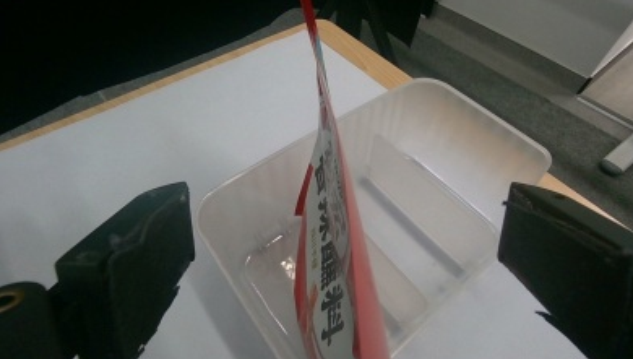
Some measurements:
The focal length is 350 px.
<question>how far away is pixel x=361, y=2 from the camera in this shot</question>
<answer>52.9 inches from the camera.</answer>
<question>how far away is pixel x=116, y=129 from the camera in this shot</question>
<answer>15.1 inches from the camera.</answer>
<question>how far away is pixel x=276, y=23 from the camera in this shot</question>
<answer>57.2 inches from the camera.</answer>
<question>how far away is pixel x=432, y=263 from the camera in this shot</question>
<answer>11.8 inches from the camera.</answer>
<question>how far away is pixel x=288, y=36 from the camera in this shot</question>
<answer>19.5 inches from the camera.</answer>
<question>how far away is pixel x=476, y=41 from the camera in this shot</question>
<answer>63.1 inches from the camera.</answer>
